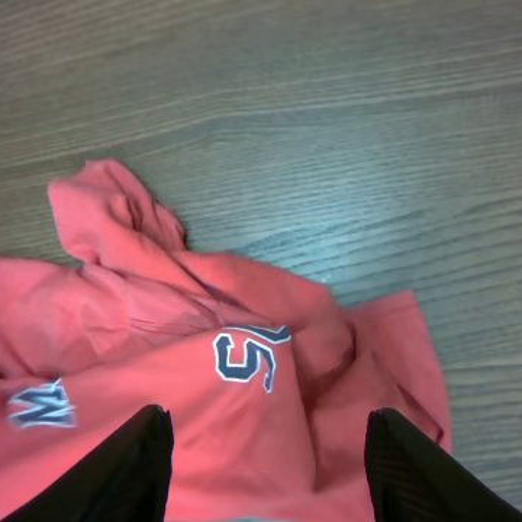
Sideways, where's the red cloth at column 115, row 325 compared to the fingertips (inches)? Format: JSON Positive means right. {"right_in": -4.6}
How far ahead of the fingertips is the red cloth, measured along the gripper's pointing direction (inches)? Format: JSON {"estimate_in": 9.2}
